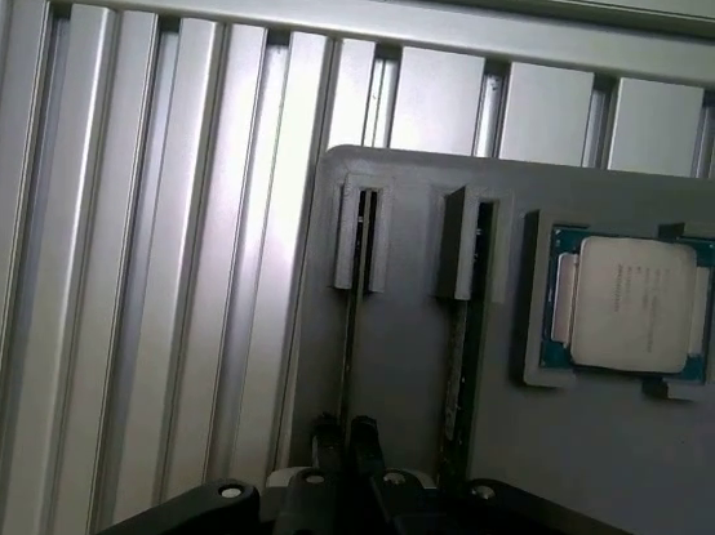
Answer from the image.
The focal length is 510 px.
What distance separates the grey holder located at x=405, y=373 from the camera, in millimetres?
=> 180 millimetres
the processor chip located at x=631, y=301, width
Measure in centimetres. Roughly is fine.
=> 4 centimetres
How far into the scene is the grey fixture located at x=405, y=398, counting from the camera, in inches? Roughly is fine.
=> 7 inches
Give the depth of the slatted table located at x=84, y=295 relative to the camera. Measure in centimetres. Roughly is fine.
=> 19 centimetres
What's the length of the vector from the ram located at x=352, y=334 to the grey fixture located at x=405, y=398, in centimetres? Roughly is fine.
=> 3 centimetres
